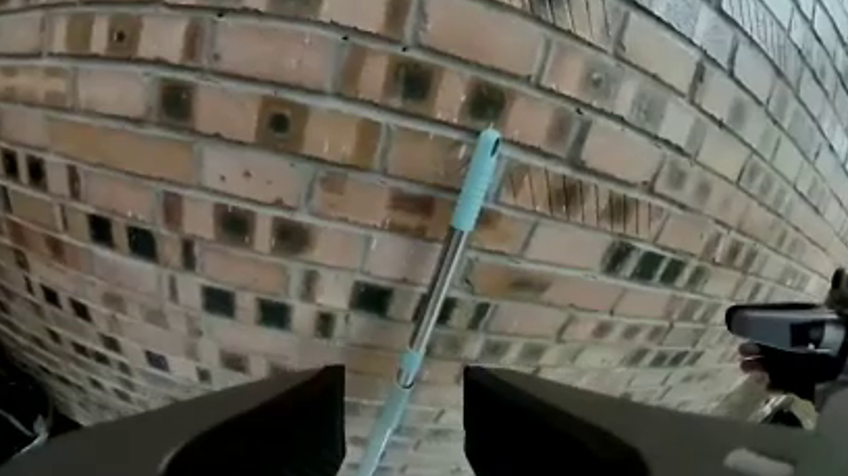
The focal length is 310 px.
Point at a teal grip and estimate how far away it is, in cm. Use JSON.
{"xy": [489, 144], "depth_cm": 27.3}
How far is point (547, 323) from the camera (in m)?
0.404
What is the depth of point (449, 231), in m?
0.315
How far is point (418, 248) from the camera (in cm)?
34.2
